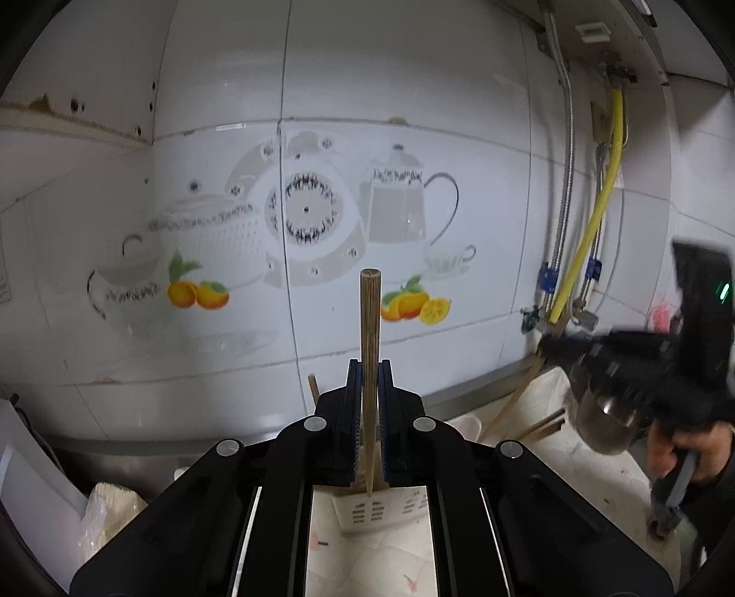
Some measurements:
Q: How far back from the lens is point (291, 181)? Report lengths in meters.
A: 0.236 m
Q: Need to know if point (263, 100) is further from the camera than point (553, 226). (Y/N)
A: N
Q: What is the depth value of point (313, 427)? Report lengths in meters.
A: 0.076 m
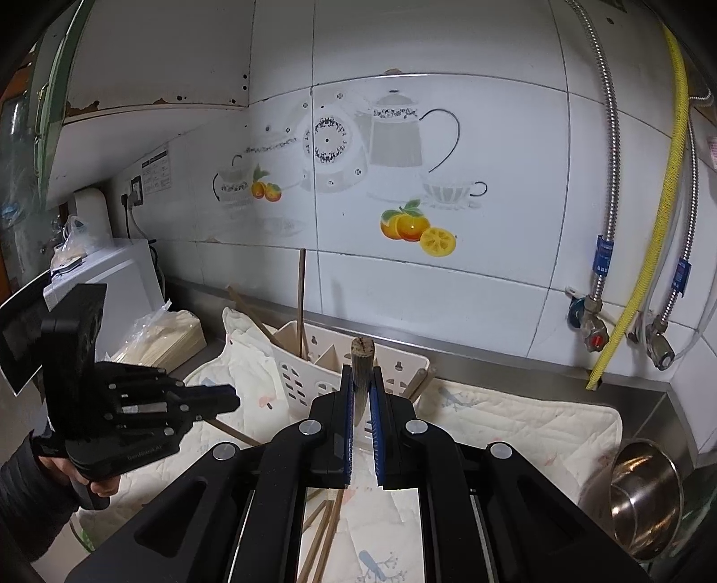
Q: How far back from the lens is point (225, 123)? Report lengths in meters.
A: 0.366 m
Q: Need to know if point (157, 281) is further from the camera than point (254, 96). (Y/N)
A: Y
Q: What is the depth value of point (393, 367)? Report lengths in meters.
A: 0.331 m
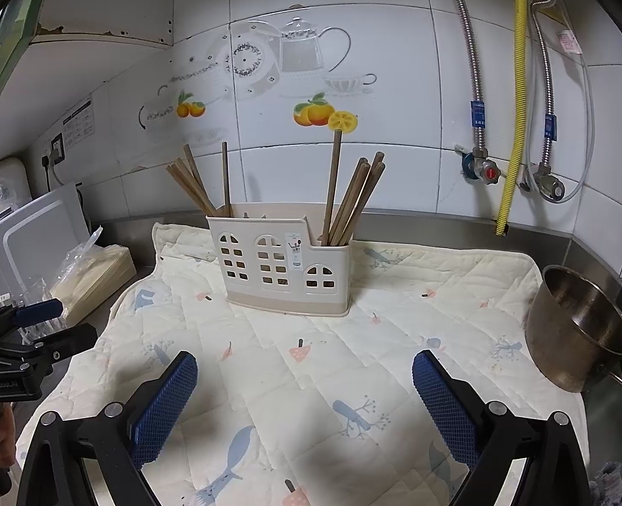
Q: How far back from the lens is point (123, 273)? Report lengths in meters.
A: 0.487 m
Q: Need to know if point (117, 416) is further from the camera than point (320, 106). (Y/N)
A: N
Q: What is the depth value of point (270, 72)? Report lengths in meters.
A: 0.360 m
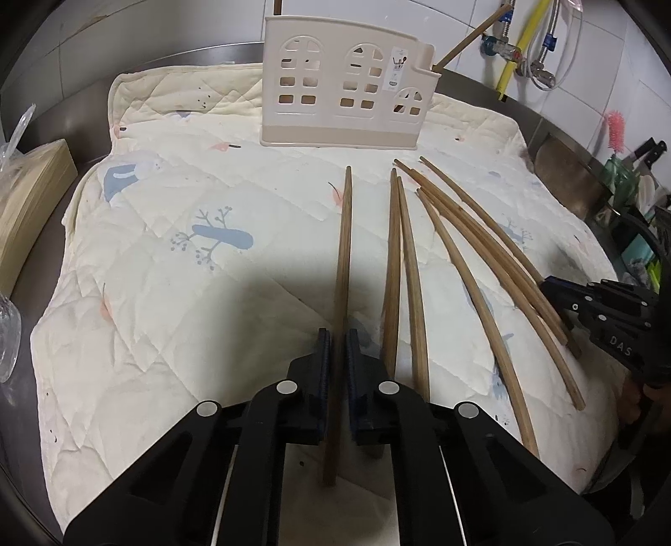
Q: How far back from the lens is point (517, 422)? Report lengths in meters.
A: 0.104 m
Q: Need to know if point (547, 226) is further from the camera than point (526, 242). (Y/N)
A: Y
Q: What is the depth value of point (226, 361)? Report lengths in meters.
A: 0.111 m
